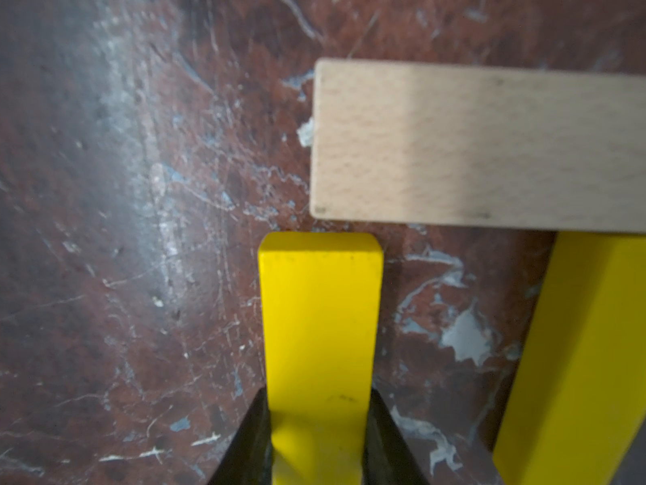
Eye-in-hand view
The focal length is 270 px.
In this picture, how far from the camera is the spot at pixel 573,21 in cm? 6.2 cm
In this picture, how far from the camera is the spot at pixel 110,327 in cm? 8.6 cm
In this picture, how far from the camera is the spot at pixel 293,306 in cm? 6.6 cm
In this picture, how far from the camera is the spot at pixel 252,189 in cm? 7.3 cm
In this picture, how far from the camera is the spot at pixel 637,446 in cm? 10.9 cm
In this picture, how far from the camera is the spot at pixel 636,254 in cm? 6.5 cm
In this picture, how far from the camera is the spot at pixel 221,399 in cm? 9.6 cm
